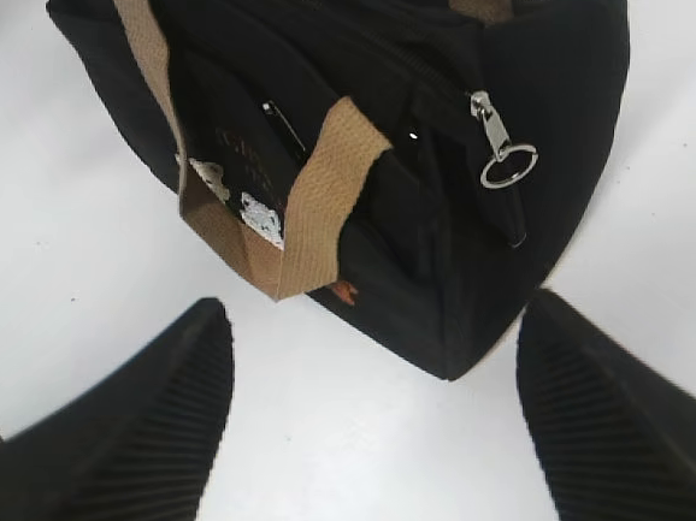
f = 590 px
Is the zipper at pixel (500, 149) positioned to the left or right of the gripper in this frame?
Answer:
right
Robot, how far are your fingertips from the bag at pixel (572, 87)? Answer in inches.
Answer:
5.7 inches
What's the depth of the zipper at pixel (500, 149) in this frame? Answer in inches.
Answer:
9.0 inches
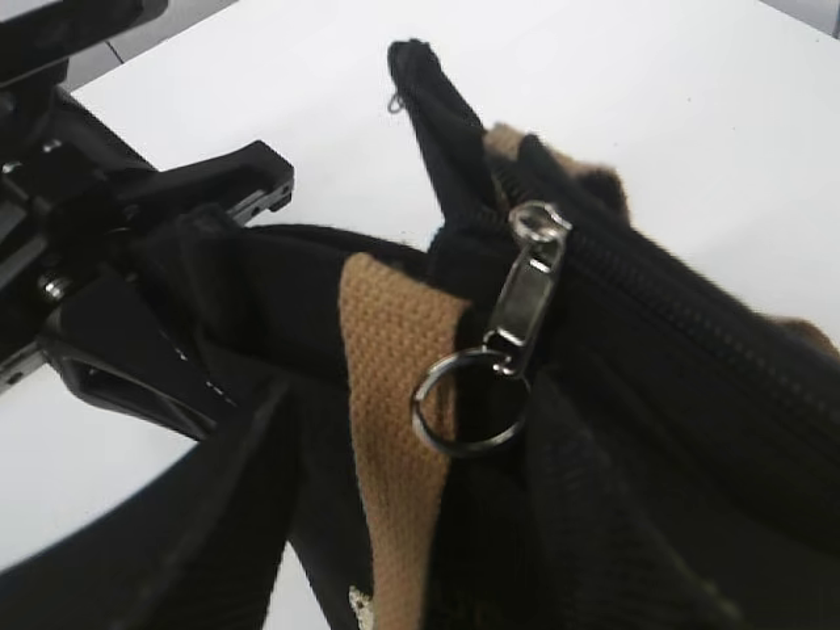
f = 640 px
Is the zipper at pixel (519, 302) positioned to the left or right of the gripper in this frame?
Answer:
right
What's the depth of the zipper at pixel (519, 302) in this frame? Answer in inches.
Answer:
4.1 inches
